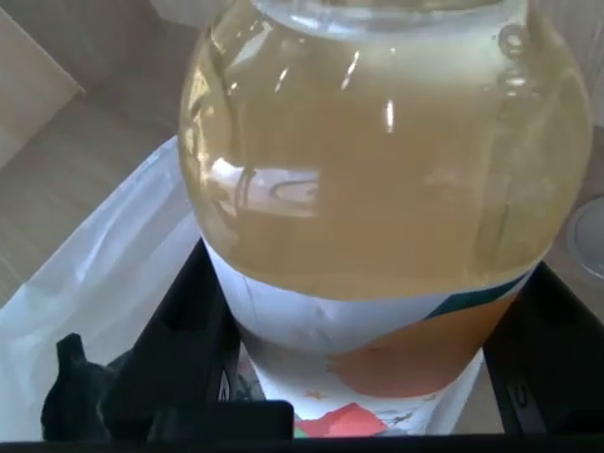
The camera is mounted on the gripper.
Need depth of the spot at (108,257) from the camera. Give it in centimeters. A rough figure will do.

around 26 centimeters

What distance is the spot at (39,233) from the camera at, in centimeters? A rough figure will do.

around 43 centimeters

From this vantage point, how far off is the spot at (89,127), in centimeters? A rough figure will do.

around 49 centimeters

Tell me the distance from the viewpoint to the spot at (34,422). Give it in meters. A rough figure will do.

around 0.25 meters

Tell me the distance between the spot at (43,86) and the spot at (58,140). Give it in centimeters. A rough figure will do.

around 7 centimeters

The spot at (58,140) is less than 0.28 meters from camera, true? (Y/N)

N

